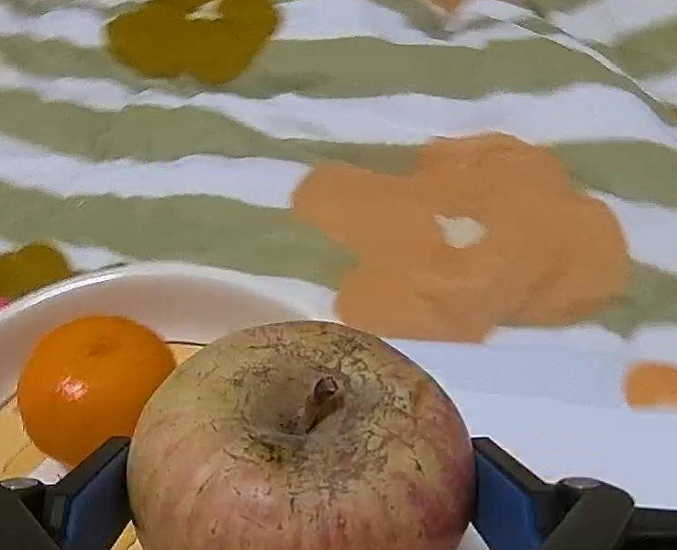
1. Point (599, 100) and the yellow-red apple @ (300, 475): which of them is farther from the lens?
Point (599, 100)
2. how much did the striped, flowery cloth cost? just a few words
can't tell from the photo
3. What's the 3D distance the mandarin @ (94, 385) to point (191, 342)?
Roughly 60 millimeters
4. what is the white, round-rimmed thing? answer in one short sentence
it's a white plate or shallow dish.
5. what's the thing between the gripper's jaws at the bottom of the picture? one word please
apple
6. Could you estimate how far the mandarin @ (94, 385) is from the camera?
Roughly 212 millimeters
